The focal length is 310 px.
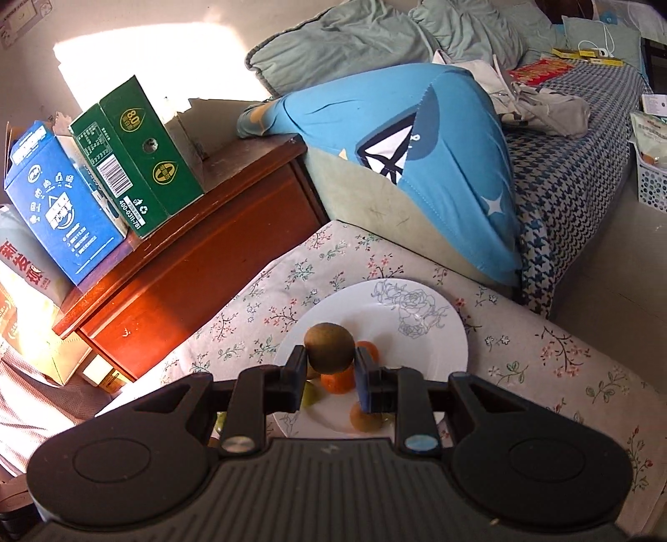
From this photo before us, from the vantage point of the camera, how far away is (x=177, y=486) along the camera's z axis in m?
0.039

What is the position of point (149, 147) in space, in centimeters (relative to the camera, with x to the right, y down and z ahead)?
(-22.6, -16.7, 31.9)

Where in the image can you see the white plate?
(434, 334)

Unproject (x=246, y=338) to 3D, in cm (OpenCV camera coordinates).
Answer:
(-11.1, 7.9, 40.6)

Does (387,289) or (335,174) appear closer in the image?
(387,289)

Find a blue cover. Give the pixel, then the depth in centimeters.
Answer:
(417, 138), 24.1 centimeters

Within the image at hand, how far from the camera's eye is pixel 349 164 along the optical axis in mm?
364

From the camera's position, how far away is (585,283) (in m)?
0.556

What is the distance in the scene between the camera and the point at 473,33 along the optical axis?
666 mm

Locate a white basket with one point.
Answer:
(653, 188)

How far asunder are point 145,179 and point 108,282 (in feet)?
0.508

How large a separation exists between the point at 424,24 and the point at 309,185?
2.282ft

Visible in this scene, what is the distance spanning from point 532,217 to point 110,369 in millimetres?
783

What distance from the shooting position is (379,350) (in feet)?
0.983

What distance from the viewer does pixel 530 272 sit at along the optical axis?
0.310m

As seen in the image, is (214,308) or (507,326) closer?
(507,326)

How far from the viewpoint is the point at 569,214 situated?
36.9 centimetres

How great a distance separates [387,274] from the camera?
367mm

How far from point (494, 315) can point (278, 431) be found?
0.790ft

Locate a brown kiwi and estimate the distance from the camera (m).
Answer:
(329, 348), 0.140 m

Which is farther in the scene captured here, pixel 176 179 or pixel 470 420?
pixel 176 179
